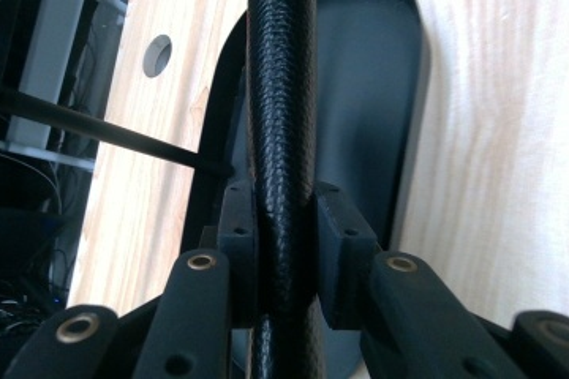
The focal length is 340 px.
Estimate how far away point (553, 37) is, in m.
0.175
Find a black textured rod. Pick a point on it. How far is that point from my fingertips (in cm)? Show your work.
Where the fingertips would meet: pixel (277, 212), depth: about 11.4 cm
Black textured rod: pixel (282, 19), depth: about 10.6 cm
Ahead = object depth - fingertip depth = 10.6 - 11.4 = -0.8 cm
Right of the fingertips: about 0.1 cm
Down from the fingertips: about -6.0 cm
Distance = sqrt(ahead^2 + right^2 + down^2) = sqrt((-0.8)^2 + 0.1^2 + (-6.0)^2) = 6.1 cm
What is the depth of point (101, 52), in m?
1.608
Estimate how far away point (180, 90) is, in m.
0.351
